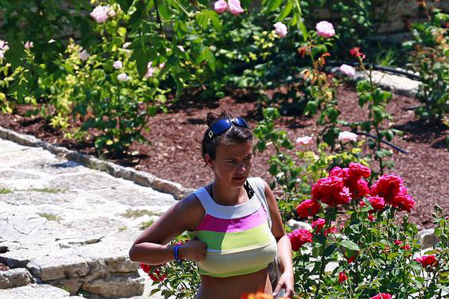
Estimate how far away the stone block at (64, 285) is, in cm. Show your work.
Opposite edges: (48, 283), (82, 283)
Actual span ≈ 23.1 cm
Apparent span = 82 - 48 = 34 px
Focal length ≈ 1790 px
Depth = focal length * actual span / apparent span = 1790 * 23.1 / 34 = 1216.1 cm
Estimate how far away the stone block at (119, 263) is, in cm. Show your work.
Opposite edges: (105, 264), (138, 264)
Actual span ≈ 23.0 cm
Apparent span = 138 - 105 = 33 px
Depth = focal length * actual span / apparent span = 1790 * 23.0 / 33 = 1247.6 cm
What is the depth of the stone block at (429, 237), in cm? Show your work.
Opposite edges: (419, 244), (440, 240)
Actual span ≈ 16.0 cm
Apparent span = sqrt((440 - 419)^2 + (244 - 240)^2) = 21 px
Depth = focal length * actual span / apparent span = 1790 * 16.0 / 21 = 1363.8 cm
